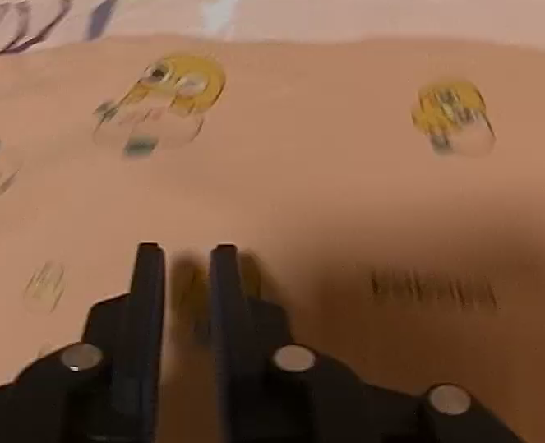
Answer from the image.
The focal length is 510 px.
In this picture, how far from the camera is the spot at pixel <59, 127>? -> 0.180 m
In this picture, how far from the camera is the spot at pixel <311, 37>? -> 0.177 m
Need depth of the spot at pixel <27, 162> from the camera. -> 0.175 m
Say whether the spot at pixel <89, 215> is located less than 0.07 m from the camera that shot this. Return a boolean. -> False
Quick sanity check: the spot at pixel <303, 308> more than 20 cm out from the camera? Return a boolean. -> False
